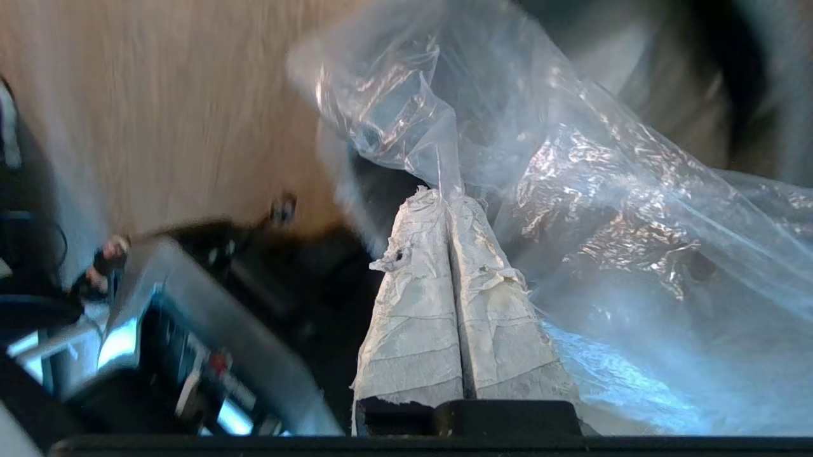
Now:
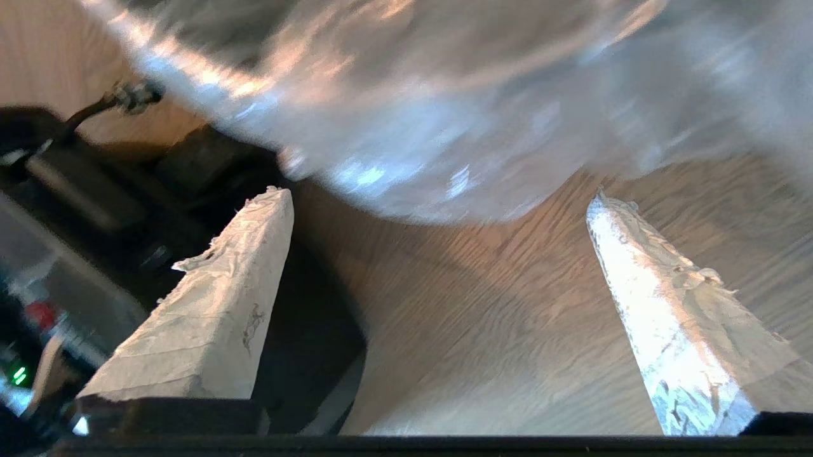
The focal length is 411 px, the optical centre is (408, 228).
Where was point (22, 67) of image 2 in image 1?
[171, 169]
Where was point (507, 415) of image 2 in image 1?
out of view
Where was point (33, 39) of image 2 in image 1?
[186, 152]
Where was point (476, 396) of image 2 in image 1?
out of view
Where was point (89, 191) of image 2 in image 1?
[265, 295]
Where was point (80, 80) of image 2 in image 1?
[216, 184]
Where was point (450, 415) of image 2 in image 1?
out of view
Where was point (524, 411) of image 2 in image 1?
out of view
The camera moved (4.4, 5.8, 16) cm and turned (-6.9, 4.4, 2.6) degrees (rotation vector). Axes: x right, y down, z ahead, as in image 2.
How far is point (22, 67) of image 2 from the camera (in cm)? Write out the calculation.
In image 1: (171, 169)
Lens distortion: small
Without the rotation = (171, 169) rotated by (6.9, -4.4, -2.6) degrees = (117, 126)
Parallax in x = 117 - 22 = 95 px
Pixels from centre = 117 - 408 = -291 px
Depth = (focal length × move right - pixels from centre × move ahead) / parallax = (411 × 4.4 - (-291) × 16) / 95 = (1808.4 - (-4656)) / 95 = 6464.4 / 95 = 68.0 cm
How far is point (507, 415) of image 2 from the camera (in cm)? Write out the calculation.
In image 1: out of view, so can't triangulate
Depth ≈ 50.5 cm
